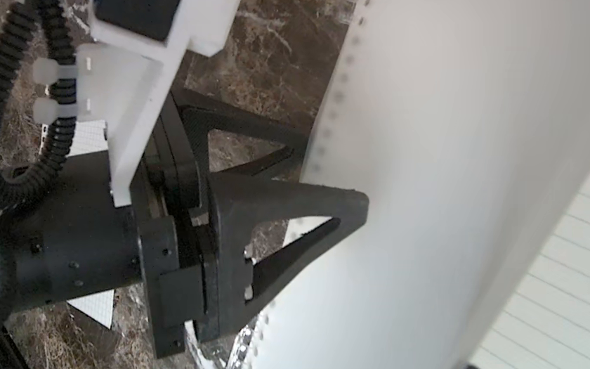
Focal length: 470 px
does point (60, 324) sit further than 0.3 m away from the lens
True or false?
true

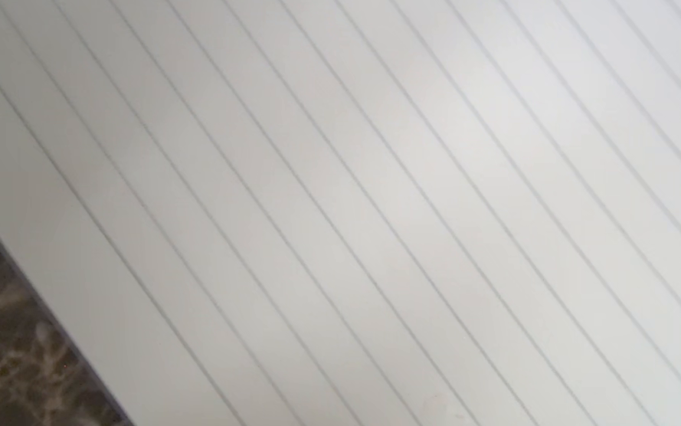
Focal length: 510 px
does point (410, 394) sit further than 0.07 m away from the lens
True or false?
true

